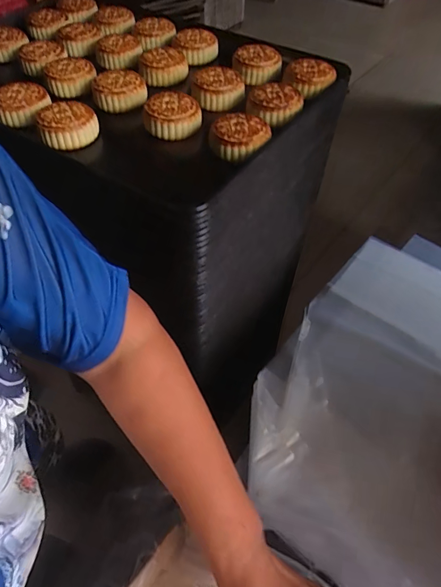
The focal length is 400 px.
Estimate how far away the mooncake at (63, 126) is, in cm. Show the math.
Opposite edges: (36, 126), (99, 126)
Real size ≈ 8.2 cm
Size in pixels = 99 - 36 = 63 px
Distance = focal length × real size / size in pixels = 400 × 8.2 / 63 = 52.1 cm
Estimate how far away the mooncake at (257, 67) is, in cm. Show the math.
Opposite edges: (232, 64), (282, 64)
Real size ≈ 8.0 cm
Size in pixels = 282 - 232 = 50 px
Distance = focal length × real size / size in pixels = 400 × 8.0 / 50 = 64.0 cm
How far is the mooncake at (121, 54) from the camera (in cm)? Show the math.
Opposite edges: (95, 51), (142, 51)
Real size ≈ 7.9 cm
Size in pixels = 142 - 95 = 47 px
Distance = focal length × real size / size in pixels = 400 × 7.9 / 47 = 67.2 cm
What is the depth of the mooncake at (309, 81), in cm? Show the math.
Opposite edges: (282, 78), (336, 78)
Real size ≈ 8.0 cm
Size in pixels = 336 - 282 = 54 px
Distance = focal length × real size / size in pixels = 400 × 8.0 / 54 = 59.3 cm
